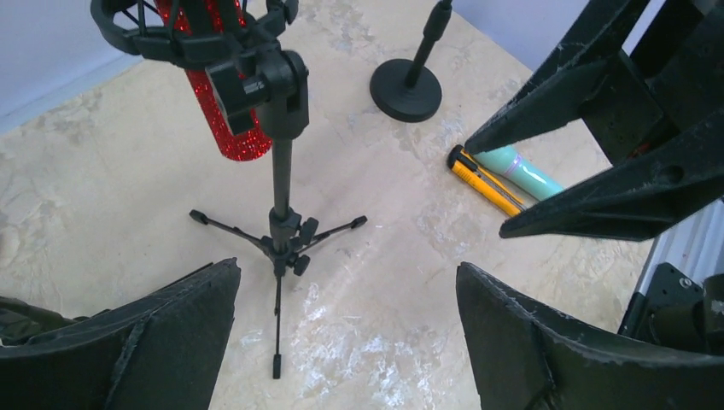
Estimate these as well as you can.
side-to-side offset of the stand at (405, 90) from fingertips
6.5 cm right
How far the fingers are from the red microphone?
approx. 13.6 cm
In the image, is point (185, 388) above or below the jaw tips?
below
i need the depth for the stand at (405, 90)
approx. 53.4 cm
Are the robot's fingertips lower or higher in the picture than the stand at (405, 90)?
lower
